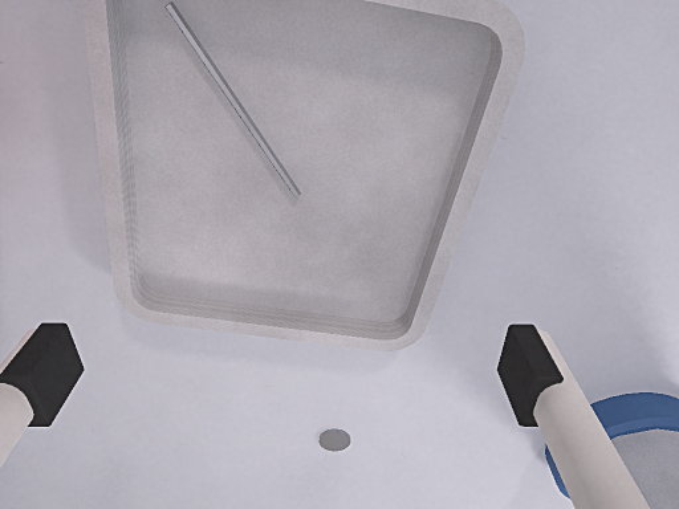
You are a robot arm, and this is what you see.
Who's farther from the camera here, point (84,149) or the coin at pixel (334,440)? The coin at pixel (334,440).
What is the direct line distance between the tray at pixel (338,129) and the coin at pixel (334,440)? About 19.4 cm.
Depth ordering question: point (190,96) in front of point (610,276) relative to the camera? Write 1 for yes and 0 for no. 1
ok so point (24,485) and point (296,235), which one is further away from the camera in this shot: Point (24,485).
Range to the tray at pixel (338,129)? About 17.9 cm.
